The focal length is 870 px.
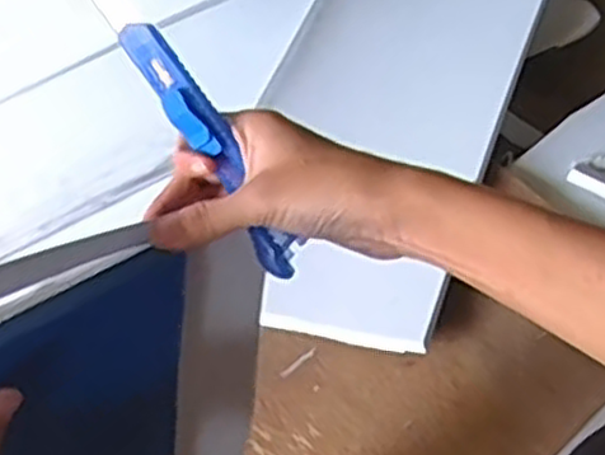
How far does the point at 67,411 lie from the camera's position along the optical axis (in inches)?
15.35

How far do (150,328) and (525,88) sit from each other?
1.922 feet

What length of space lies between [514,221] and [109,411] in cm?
20.3

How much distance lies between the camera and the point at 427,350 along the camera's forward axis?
66.8 centimetres

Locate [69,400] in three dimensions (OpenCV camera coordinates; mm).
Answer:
(-98, 73, 387)

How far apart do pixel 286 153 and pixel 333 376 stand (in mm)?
329

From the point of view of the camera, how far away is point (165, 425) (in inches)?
17.68

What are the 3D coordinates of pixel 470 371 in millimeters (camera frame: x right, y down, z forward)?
(129, 110, 656)

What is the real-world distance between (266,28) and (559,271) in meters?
0.618

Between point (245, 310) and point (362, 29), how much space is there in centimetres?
48.9

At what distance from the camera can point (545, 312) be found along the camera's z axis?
1.151 ft

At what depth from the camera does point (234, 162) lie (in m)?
0.399

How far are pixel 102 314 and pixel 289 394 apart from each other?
0.313 metres

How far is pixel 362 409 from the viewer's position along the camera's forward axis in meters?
0.657

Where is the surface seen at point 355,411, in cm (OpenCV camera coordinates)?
(4.1, 13.8, 65.8)

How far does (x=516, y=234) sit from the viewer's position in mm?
346

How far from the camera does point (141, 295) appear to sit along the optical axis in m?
0.393

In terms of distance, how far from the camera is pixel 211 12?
94.0cm
